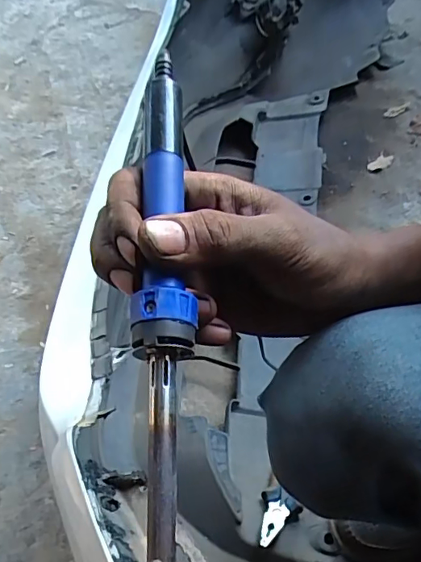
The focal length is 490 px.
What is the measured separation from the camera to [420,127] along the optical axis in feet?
3.56

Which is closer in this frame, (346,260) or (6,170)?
(346,260)

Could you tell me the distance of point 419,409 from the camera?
21.6 centimetres

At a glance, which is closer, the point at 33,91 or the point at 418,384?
the point at 418,384

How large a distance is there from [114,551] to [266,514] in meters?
0.43

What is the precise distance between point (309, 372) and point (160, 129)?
0.14 meters

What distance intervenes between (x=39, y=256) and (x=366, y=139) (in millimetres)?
708

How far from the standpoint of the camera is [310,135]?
3.610 feet

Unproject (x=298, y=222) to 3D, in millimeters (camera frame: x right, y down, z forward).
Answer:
(42, -26, 238)

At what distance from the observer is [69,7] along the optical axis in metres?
1.66

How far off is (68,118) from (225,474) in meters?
0.98

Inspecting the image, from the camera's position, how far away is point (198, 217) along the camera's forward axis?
210mm

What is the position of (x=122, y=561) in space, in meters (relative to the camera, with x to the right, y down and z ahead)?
(-0.034, 0.109, 0.179)

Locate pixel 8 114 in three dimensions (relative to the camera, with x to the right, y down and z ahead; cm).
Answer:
(-49.3, -39.5, 131.4)

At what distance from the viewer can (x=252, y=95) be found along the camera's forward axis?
1210 millimetres

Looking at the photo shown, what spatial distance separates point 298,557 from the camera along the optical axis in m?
0.54

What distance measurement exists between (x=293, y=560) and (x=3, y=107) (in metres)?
1.26

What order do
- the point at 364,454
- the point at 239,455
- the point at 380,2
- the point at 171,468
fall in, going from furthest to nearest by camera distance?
the point at 380,2, the point at 239,455, the point at 364,454, the point at 171,468

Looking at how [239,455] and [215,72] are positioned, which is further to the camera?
[215,72]

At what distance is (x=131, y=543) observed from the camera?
19.1 centimetres

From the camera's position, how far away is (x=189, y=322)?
0.20 metres

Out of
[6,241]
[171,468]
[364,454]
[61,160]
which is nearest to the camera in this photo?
[171,468]

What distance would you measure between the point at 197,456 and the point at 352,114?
87.6 centimetres
